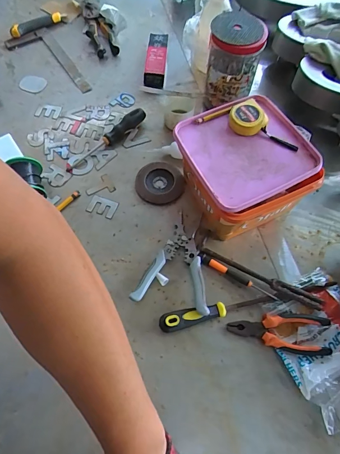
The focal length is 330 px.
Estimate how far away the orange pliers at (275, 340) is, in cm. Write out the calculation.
Edges: (226, 325), (331, 353)
True size across the view: about 17.1 cm
Size in the image = sqrt((331 - 226)^2 + (353 - 325)^2) = 109 px
Distance = focal length * true size / size in the image = 330 * 17.1 / 109 = 51.8 cm
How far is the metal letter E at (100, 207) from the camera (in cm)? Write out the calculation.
Edges: (89, 202), (115, 211)
True size across the view: about 5.3 cm
Size in the image = sqrt((115 - 89)^2 + (211 - 202)^2) = 28 px
Distance = focal length * true size / size in the image = 330 * 5.3 / 28 = 62.5 cm
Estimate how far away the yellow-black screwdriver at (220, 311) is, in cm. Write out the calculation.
Edges: (158, 325), (269, 297)
True size across the view: about 18.6 cm
Size in the image = sqrt((269 - 158)^2 + (325 - 297)^2) = 114 px
Distance = focal length * true size / size in the image = 330 * 18.6 / 114 = 53.8 cm
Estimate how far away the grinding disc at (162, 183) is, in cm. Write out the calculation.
Edges: (134, 183), (185, 183)
True size across the view: about 9.9 cm
Size in the image = 185 - 134 = 51 px
Distance = focal length * true size / size in the image = 330 * 9.9 / 51 = 64.1 cm
